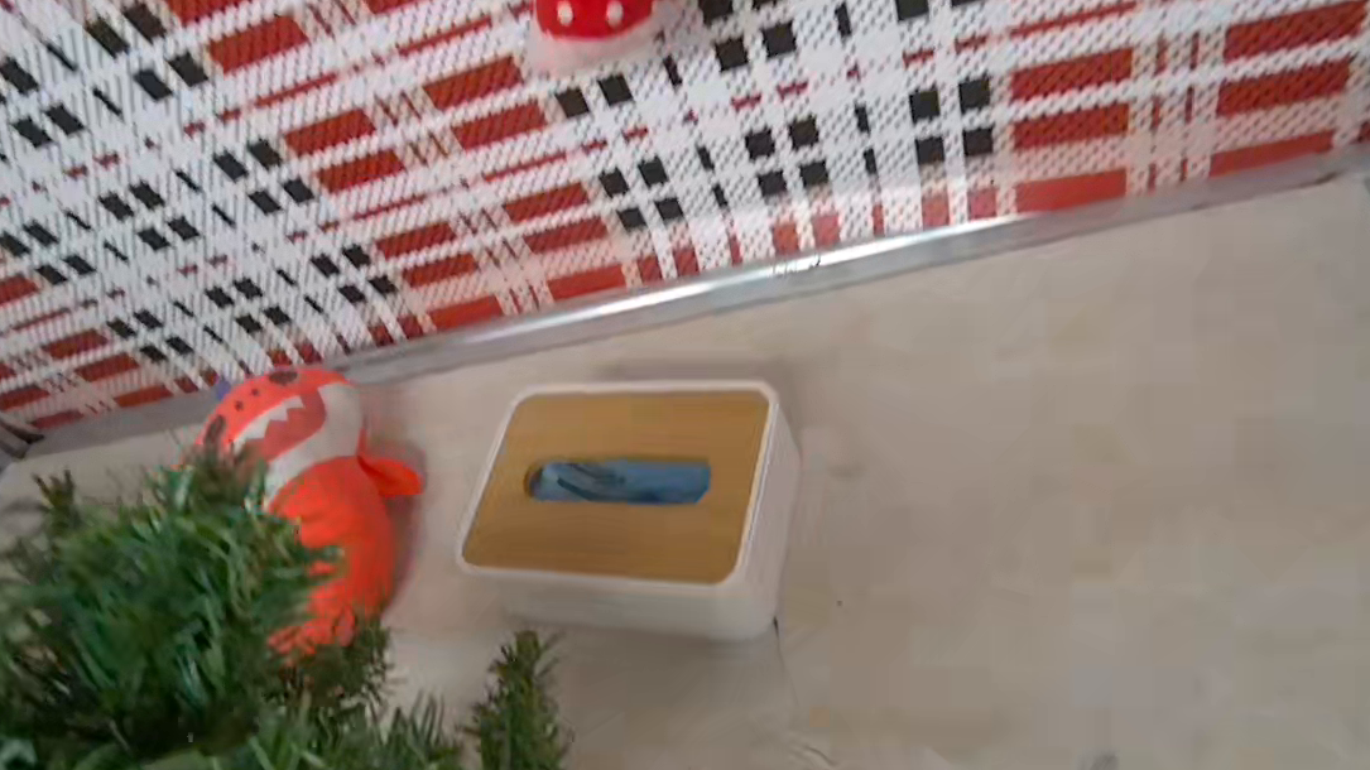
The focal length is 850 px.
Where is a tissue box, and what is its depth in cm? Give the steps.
Location: (596, 540)
Opposite edges: (616, 627), (640, 383)
Span in pixels = √((640 - 616)² + (627 - 383)²) = 245 px
Real span ≈ 13.4 cm
Depth = focal length · real span / span in pixels = 850 · 13.4 / 245 = 46.5 cm
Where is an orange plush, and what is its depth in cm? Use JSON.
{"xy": [293, 414], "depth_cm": 57.4}
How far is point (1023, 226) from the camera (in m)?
0.571
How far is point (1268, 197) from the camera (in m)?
0.502
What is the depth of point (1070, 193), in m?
0.576
